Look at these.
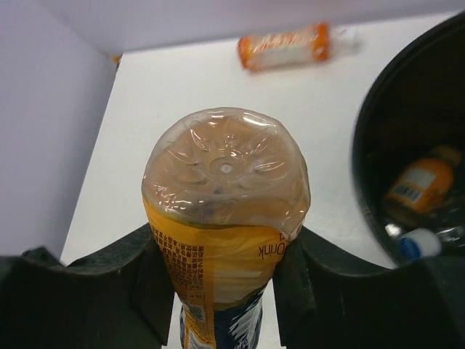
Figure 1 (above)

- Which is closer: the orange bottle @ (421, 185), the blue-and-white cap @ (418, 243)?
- the blue-and-white cap
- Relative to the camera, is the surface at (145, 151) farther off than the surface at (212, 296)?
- yes
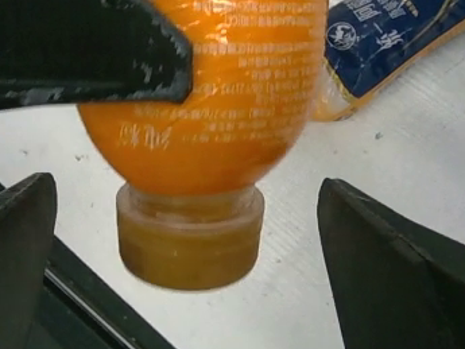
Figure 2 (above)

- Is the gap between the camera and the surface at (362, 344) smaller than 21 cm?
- yes
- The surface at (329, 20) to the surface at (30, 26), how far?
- about 25.7 cm
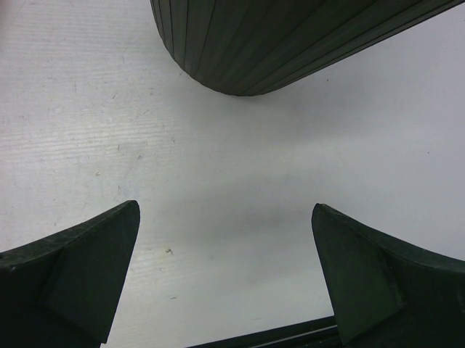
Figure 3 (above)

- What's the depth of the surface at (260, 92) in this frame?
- about 29.3 cm
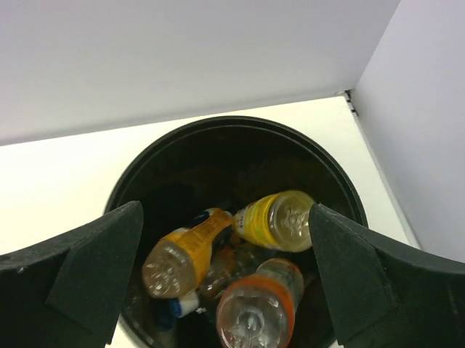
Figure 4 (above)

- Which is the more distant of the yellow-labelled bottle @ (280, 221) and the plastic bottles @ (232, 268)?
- the plastic bottles
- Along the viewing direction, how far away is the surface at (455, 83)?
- about 40.4 cm
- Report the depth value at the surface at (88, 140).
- about 60.9 cm
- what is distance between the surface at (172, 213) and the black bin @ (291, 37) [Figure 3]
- about 21.0 cm
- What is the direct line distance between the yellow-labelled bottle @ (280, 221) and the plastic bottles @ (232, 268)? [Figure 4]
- about 11.7 cm
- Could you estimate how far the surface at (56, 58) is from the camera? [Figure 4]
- about 45.4 cm
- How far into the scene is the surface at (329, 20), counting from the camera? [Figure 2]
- about 31.7 cm
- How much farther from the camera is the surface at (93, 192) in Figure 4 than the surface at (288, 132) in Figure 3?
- 23.1 cm
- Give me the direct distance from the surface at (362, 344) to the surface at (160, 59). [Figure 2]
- about 7.2 cm
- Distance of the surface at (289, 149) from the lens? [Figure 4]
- about 30.9 cm
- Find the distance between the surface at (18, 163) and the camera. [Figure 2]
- about 43.3 cm
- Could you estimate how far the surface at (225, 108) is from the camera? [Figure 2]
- about 10.7 cm
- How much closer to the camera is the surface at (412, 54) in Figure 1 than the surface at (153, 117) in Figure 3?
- 6.7 cm
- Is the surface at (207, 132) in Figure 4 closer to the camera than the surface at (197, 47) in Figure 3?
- no
